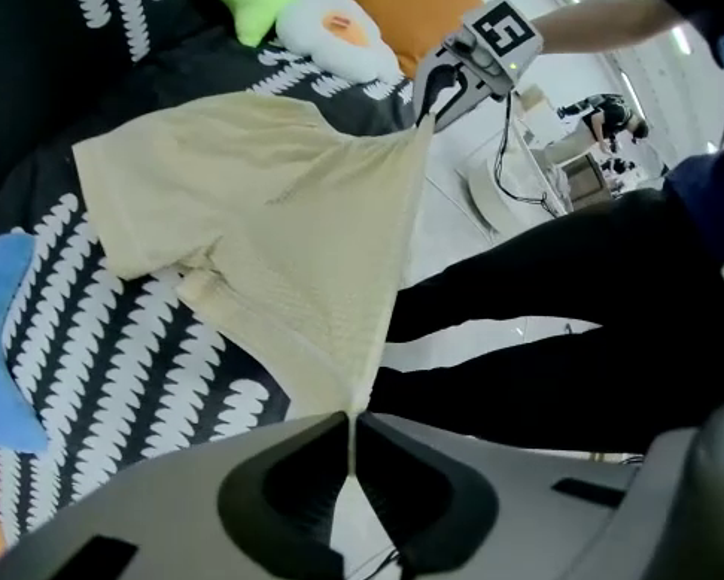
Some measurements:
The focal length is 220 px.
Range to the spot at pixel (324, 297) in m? 0.218 m
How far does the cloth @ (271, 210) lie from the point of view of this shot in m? 0.242 m
